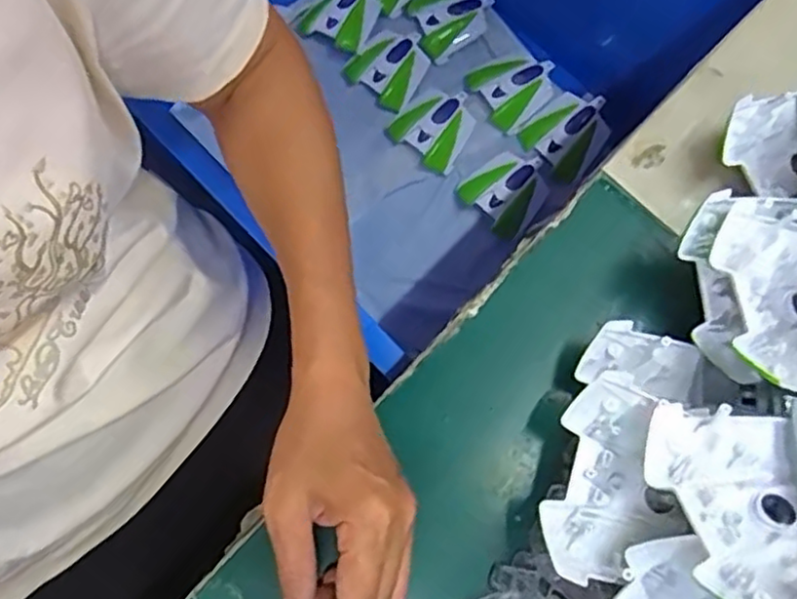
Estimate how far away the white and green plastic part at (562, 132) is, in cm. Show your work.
Endpoints: (603, 97), (541, 160)
Actual span ≈ 11.1 cm
Span in the image = sqrt((603 - 541)^2 + (160 - 97)^2) = 88 px
Focal length ≈ 670 px
Distance = focal length * actual span / span in the image = 670 * 11.1 / 88 = 84.5 cm
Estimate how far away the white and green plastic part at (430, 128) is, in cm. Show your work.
Endpoints: (466, 93), (417, 152)
Actual span ≈ 9.5 cm
Span in the image = sqrt((466 - 417)^2 + (152 - 93)^2) = 77 px
Distance = focal length * actual span / span in the image = 670 * 9.5 / 77 = 82.7 cm
